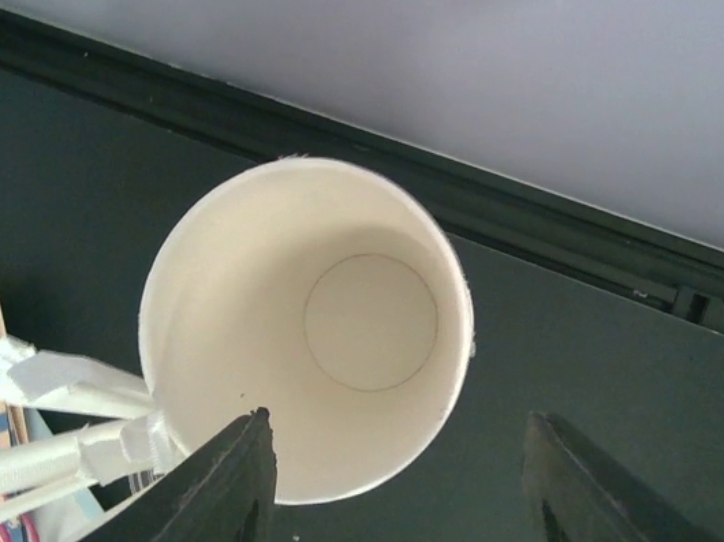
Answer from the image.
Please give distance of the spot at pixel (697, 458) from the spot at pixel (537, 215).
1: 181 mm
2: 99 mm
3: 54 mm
1: 181 mm
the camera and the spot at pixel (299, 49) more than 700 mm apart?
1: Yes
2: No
2: No
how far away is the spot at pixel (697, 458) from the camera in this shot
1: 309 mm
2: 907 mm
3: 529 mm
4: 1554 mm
1: 309 mm
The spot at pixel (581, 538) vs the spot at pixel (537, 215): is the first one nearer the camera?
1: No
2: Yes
2: Yes
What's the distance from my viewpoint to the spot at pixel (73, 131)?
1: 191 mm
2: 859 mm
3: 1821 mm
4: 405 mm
4: 405 mm
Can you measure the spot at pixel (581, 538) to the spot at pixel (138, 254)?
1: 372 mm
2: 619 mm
1: 372 mm
